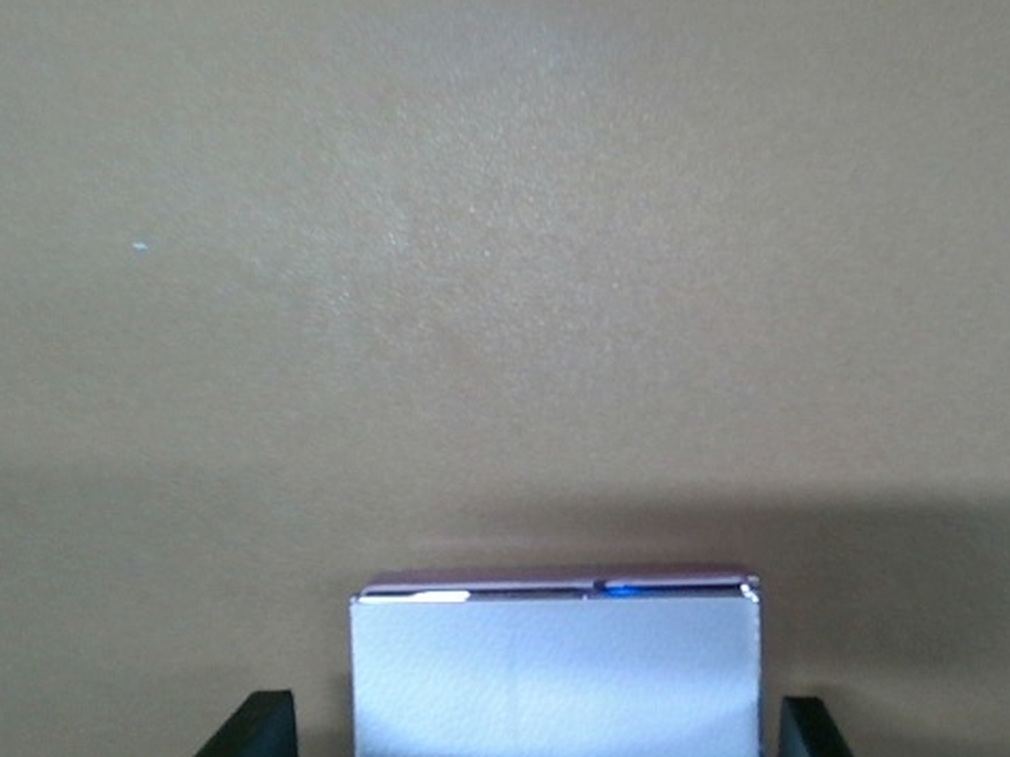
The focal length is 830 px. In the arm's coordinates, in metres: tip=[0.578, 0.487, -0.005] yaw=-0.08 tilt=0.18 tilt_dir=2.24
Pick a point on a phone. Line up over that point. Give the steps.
Phone: pixel (553, 755)
Going straight down, the gripper lands at: (546, 717)
Error right in the picture ~ 0.003 m
Error up in the picture ~ -0.004 m
Picture right, in the arm's axes = (cos(yaw), sin(yaw)) = (cos(-0.08), sin(-0.08)) = (0.997, -0.080)
Picture up, in the arm's axes = (-sin(yaw), cos(yaw)) = (0.080, 0.997)
Move = error right * picture right + error up * picture up = 0.003 * (0.997, -0.080) + (-0.004) * (0.080, 0.997) = (0.003, -0.004) m
Goal = tip + move = (0.578, 0.487) + (0.003, -0.004) = (0.581, 0.483) m
Length of the move = sqrt(0.003**2 + (-0.004)**2) = 0.005 m
Lined up to begin with (within 0.02 m)? 0.005 < 0.02, so yes
